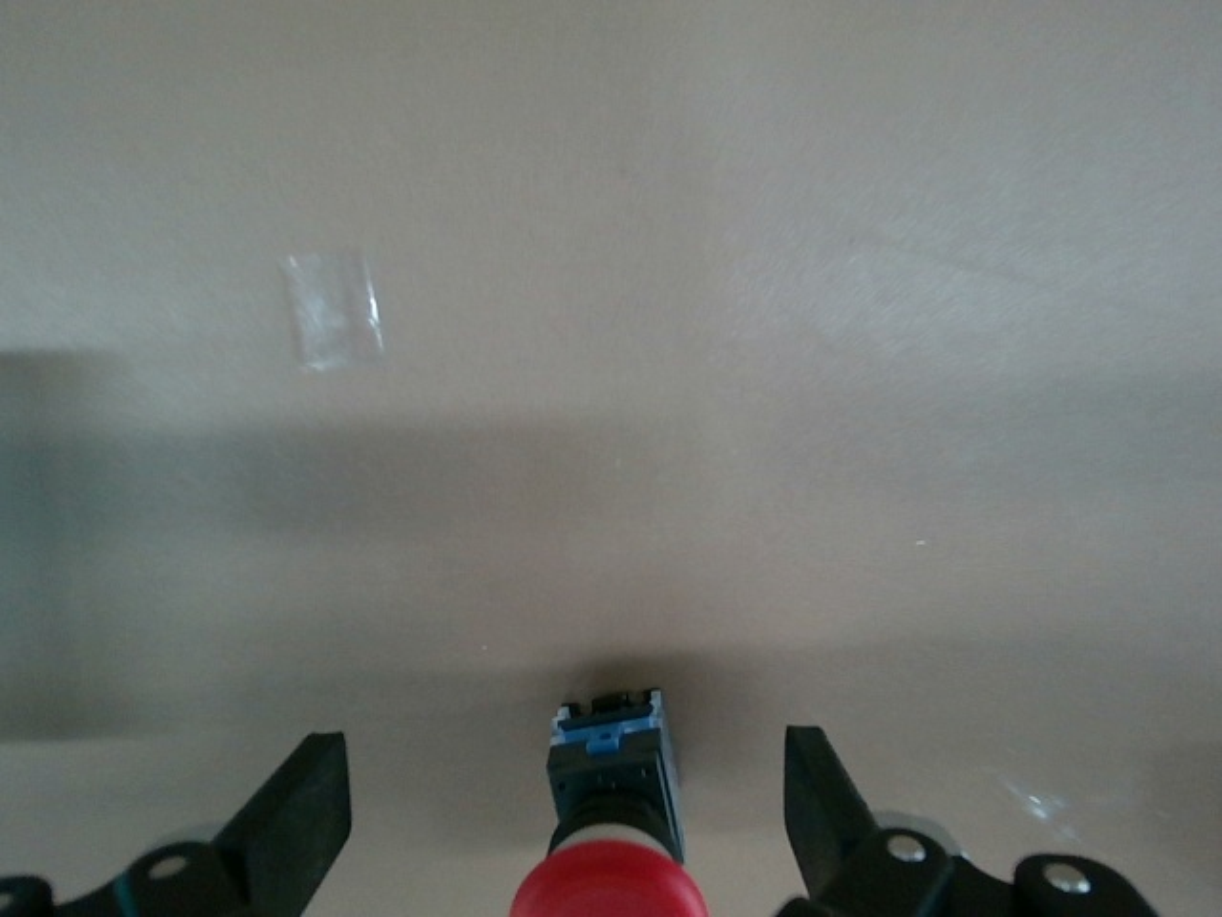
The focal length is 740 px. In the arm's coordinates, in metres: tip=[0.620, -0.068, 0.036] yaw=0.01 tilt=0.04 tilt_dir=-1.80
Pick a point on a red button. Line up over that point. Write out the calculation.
Red button: pixel (600, 877)
Spot straight below the gripper: (582, 667)
Offset right in the picture ≈ 0.008 m
Offset up in the picture ≈ -0.011 m
Picture right, in the arm's axes = (cos(yaw), sin(yaw)) = (cos(0.01), sin(0.01)) = (1.000, 0.010)
Picture up, in the arm's axes = (-sin(yaw), cos(yaw)) = (-0.010, 1.000)
Move = offset right × picture right + offset up × picture up = 0.008 × (1.000, 0.010) + (-0.011) × (-0.010, 1.000) = (0.008, -0.011) m
New position = tip + move = (0.620, -0.068) + (0.008, -0.011) = (0.628, -0.079) m
Distance to move = √(0.008² + (-0.011)²) = 0.014 m
Lined up to begin with (within 0.02 m)? 0.014 < 0.02, so yes
